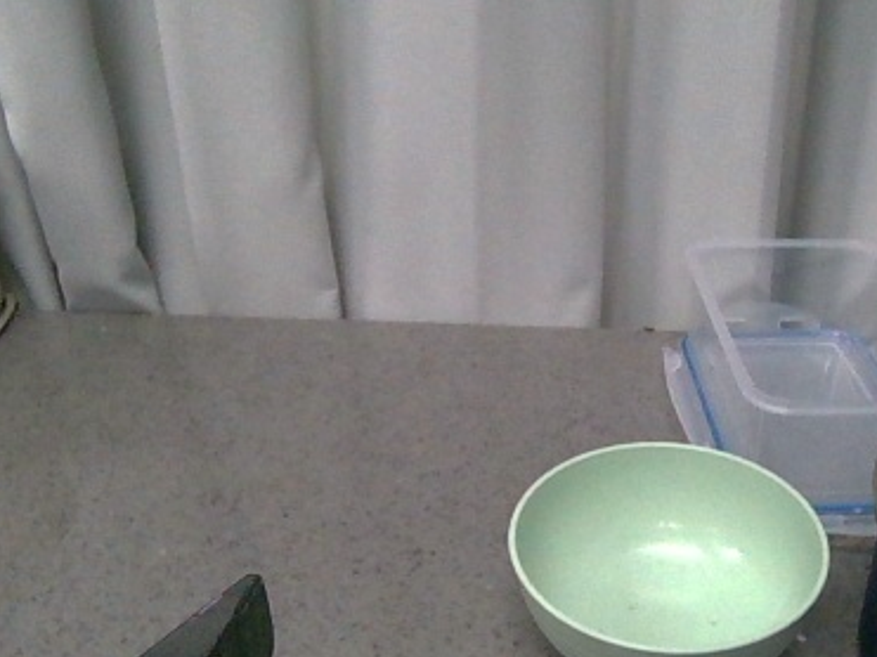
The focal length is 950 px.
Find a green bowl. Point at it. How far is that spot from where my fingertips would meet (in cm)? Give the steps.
Where the fingertips would meet: pixel (637, 599), depth ≈ 10.0 cm
Green bowl: pixel (670, 563), depth ≈ 45.2 cm
Ahead = object depth − fingertip depth = 45.2 − 10.0 = 35.2 cm
Right of the fingertips ≈ 4.3 cm
Down from the fingertips ≈ 6.2 cm
Total distance = √(ahead² + right² + down²) = √(35.2² + 4.3² + 6.2²) = 36.0 cm
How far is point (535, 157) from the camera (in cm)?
62.2
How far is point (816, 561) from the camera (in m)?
0.39
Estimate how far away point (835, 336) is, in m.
0.68
